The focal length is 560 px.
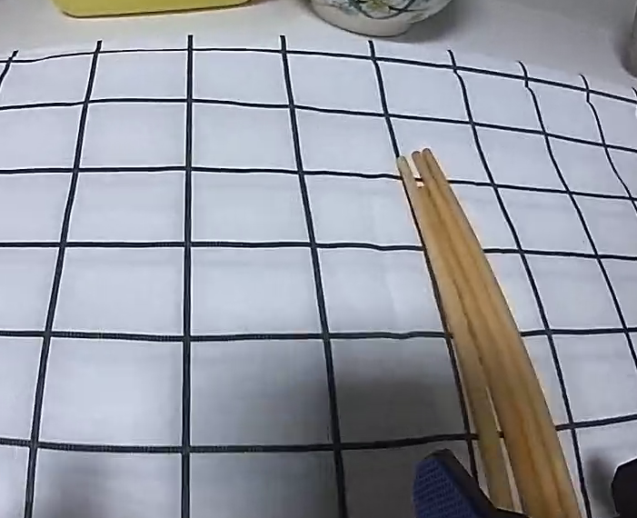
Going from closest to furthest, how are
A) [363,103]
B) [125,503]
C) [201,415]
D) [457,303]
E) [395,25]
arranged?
[125,503]
[201,415]
[457,303]
[363,103]
[395,25]

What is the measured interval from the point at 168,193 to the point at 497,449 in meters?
0.155

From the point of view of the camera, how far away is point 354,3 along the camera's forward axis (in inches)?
11.22

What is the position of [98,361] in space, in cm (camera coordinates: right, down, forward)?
(-7.0, 3.3, 16.7)

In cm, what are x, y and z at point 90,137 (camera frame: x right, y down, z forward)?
(-9.6, -5.4, 22.1)

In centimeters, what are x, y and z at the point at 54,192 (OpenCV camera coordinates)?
(-10.4, -2.8, 20.3)

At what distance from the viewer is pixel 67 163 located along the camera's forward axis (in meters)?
0.212

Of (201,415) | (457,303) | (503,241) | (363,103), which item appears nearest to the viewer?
(201,415)

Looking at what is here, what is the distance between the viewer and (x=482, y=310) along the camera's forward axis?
206mm

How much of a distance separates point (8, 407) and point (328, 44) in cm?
22.8

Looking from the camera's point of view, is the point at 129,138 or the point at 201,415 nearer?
the point at 201,415

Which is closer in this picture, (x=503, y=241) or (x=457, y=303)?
(x=457, y=303)

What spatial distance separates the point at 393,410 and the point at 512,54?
0.274m

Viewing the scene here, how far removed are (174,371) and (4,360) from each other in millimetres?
57

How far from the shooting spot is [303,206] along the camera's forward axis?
223mm

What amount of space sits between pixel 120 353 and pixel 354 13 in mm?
228

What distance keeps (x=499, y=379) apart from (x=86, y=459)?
0.141 m

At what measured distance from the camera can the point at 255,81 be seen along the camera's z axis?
0.837 ft

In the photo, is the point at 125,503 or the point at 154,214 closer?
the point at 125,503

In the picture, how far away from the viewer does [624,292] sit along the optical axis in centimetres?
23.4

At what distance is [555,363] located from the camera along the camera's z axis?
0.203m

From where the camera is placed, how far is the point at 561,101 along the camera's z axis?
29.7cm

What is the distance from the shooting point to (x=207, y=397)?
6.61 inches
